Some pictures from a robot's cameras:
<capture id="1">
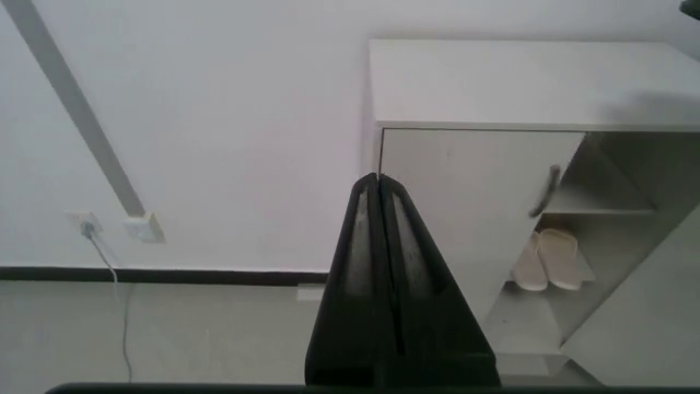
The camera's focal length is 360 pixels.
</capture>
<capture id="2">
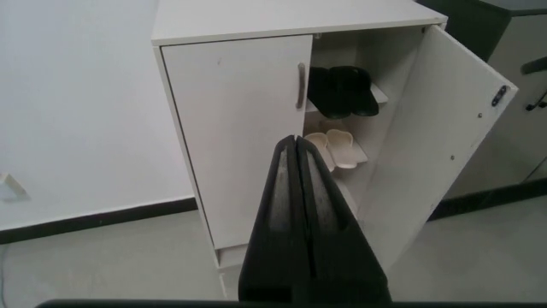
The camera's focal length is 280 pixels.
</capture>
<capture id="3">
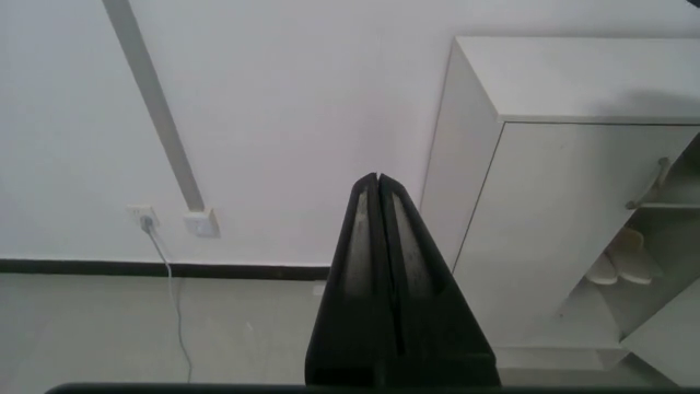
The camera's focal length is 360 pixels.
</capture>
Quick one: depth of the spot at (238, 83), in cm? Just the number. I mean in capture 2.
46.2
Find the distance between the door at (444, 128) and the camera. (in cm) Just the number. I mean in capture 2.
51.1
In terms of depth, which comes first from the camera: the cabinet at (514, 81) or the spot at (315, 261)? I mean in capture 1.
cabinet at (514, 81)
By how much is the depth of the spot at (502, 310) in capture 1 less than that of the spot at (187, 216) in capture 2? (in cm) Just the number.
15.5
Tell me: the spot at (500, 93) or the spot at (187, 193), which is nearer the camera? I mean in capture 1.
spot at (500, 93)
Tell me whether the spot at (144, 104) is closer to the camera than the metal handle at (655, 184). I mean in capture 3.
No
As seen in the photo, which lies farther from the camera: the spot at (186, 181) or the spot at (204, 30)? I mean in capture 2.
spot at (186, 181)
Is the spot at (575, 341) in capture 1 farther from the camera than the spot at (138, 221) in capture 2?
No
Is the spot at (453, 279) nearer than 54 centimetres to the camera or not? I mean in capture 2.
No
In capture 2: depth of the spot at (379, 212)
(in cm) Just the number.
78.2
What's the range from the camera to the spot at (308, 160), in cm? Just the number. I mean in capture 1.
77.0
